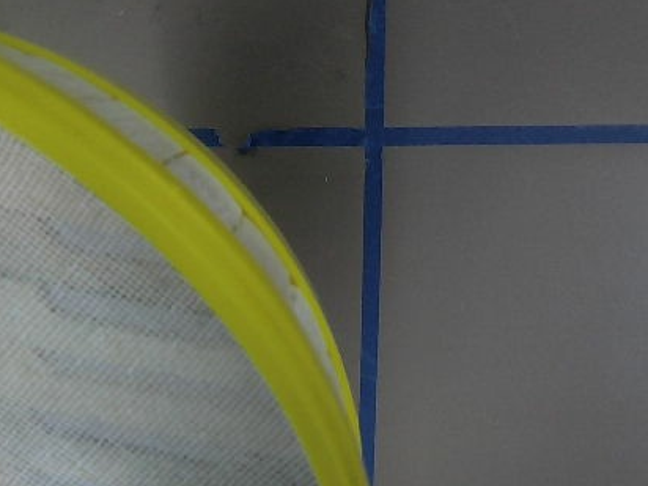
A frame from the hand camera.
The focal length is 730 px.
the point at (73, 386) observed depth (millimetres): 154
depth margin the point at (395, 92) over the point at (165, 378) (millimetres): 243
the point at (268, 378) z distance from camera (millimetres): 119
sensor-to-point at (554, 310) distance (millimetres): 424
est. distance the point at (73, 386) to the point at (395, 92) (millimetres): 282
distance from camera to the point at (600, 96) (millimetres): 400
